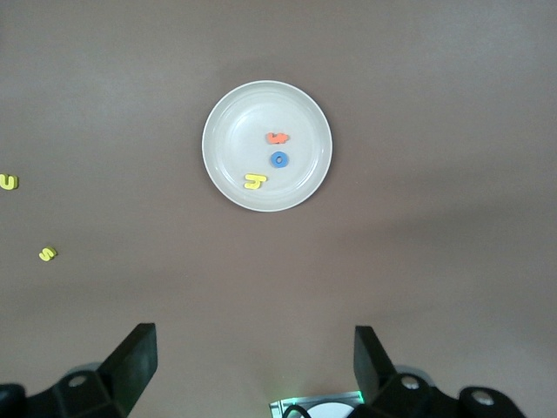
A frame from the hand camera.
(1) How far is it from the fingertips to the beige plate at column 231, row 131? Reply in plain English.
Solution: The beige plate at column 231, row 131 is located 41 cm from the end effector's fingertips.
